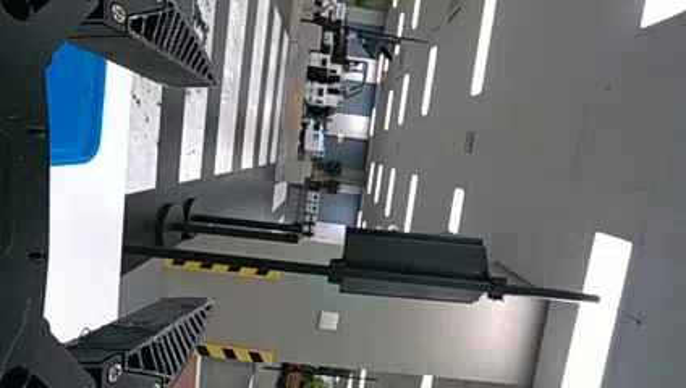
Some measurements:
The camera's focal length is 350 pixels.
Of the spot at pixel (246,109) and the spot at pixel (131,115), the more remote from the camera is the spot at pixel (246,109).
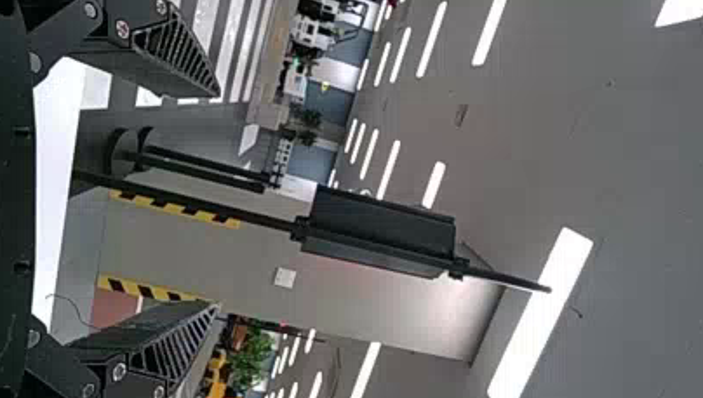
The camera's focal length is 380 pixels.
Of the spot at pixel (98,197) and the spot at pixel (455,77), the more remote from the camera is the spot at pixel (455,77).
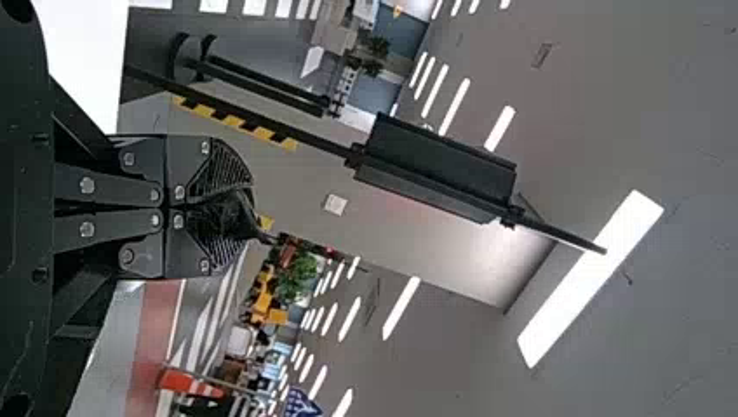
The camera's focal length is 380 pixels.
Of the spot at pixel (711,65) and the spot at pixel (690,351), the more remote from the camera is the spot at pixel (711,65).
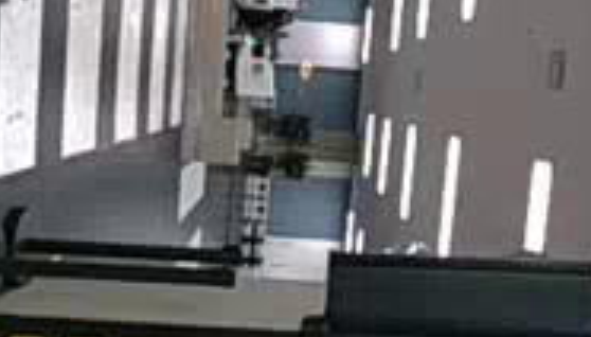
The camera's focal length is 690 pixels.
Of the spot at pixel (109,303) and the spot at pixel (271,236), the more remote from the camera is the spot at pixel (271,236).
